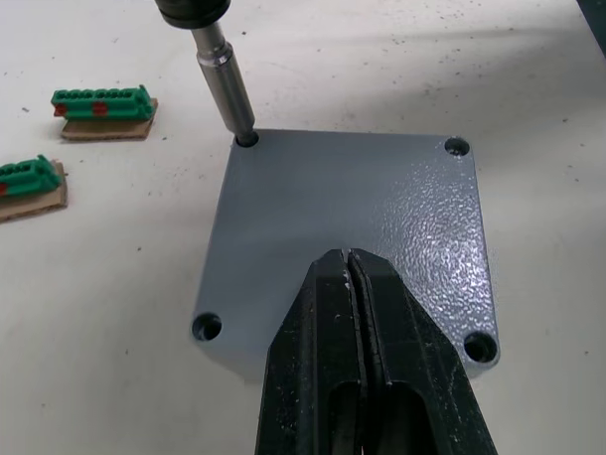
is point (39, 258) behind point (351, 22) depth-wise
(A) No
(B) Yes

(A) No

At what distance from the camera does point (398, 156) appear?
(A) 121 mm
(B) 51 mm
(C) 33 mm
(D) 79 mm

(A) 121 mm

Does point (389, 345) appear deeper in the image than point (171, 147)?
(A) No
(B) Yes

(A) No

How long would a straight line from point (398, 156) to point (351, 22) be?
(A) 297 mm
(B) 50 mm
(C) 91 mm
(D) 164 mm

(D) 164 mm

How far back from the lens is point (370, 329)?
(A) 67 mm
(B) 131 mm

(A) 67 mm

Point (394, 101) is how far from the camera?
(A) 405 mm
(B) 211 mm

(B) 211 mm

